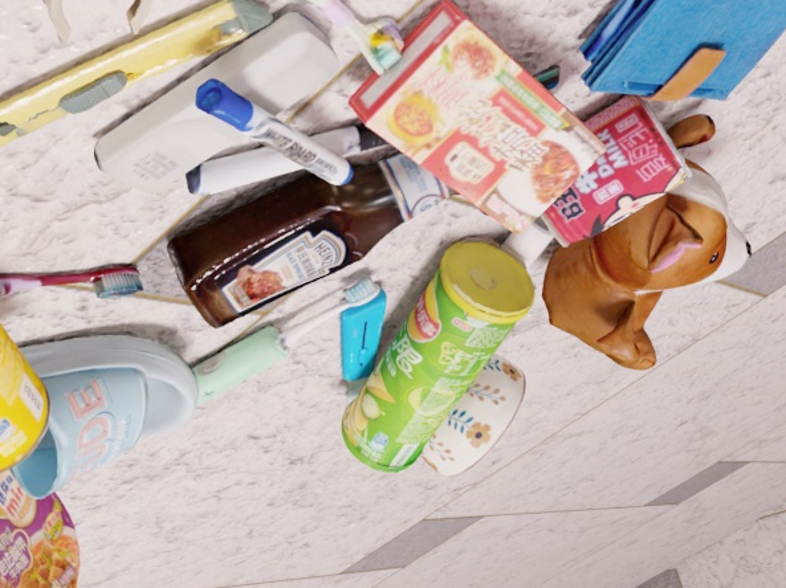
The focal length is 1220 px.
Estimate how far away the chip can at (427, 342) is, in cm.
92.0
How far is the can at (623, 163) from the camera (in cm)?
78.2
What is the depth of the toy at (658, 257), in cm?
87.0
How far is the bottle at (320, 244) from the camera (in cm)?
72.1
